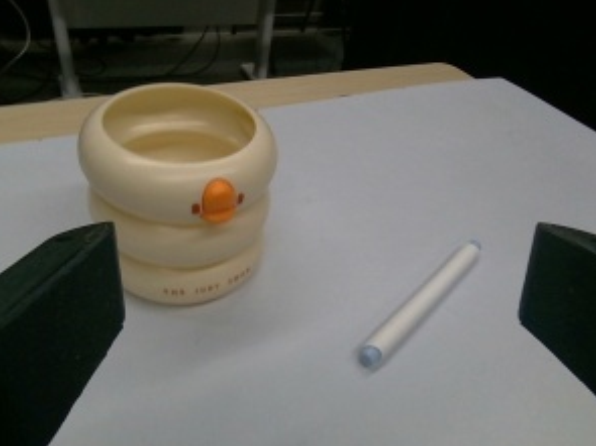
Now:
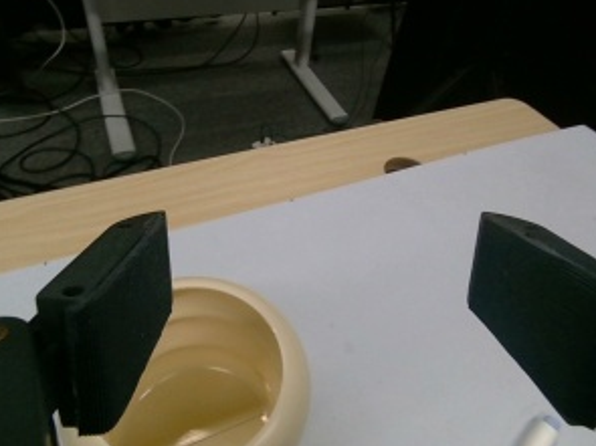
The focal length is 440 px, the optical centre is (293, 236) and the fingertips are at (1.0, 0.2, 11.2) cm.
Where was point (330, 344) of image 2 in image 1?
[291, 195]
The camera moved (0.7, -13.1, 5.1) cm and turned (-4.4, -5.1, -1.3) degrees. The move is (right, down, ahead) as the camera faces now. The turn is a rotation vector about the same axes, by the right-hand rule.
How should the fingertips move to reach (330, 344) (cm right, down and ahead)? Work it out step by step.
In image 1: (291, 195)
Lens distortion: small
Without the rotation = (291, 195) rotated by (4.4, 5.1, 1.3) degrees = (332, 161)
Shift in y = 161 − 344 = -183 px
Pixels from centre = 161 − 236 = -75 px
Depth = (focal length × move down − pixels from centre × move ahead) / shift = (440 × (-13.1) − (-75) × 5.1) / (-183) = (-5764 − (-382.5)) / (-183) = -5381.5 / (-183) = 29.4 cm
Right of the camera = (x − centre x) × depth / focal length = (330 − 293) × 29.4 / 440 = 2.5 cm
Down from the camera = (y − centre y) × depth / focal length = (344 − 236) × 29.4 / 440 = 7.2 cm
From the fingertips = (right, down, depth) − fingertips = (2.5, 7.2, 29.4) − (1.0, 0.2, 11.2) = (1.5, 7.0, 18.2) cm
Between the fingers? no
